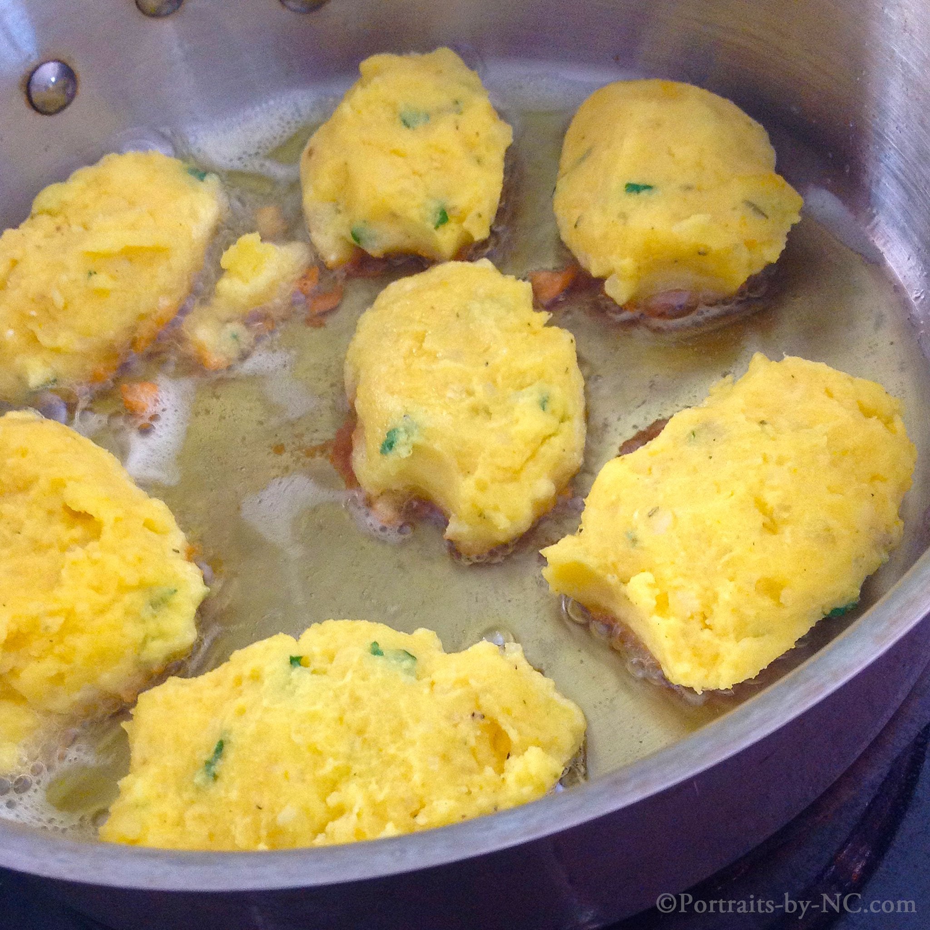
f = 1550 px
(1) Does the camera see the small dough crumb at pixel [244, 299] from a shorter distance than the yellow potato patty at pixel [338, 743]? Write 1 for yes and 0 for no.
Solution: 0
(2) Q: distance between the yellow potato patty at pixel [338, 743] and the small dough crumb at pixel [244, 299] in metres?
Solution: 0.119
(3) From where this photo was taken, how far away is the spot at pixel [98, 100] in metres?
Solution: 0.379
